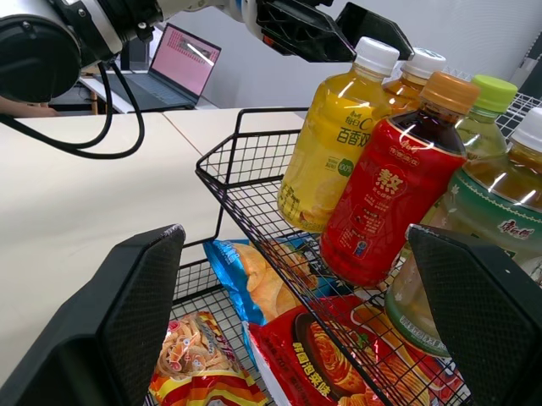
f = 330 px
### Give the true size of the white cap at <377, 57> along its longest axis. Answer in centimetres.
2.5 cm

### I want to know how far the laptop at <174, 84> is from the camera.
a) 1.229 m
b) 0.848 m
a

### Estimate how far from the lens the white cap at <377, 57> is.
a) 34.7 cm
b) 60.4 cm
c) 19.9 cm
c

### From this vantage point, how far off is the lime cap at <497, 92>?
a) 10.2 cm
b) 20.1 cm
b

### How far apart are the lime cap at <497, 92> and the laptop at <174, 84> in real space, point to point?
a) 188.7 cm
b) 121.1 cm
b

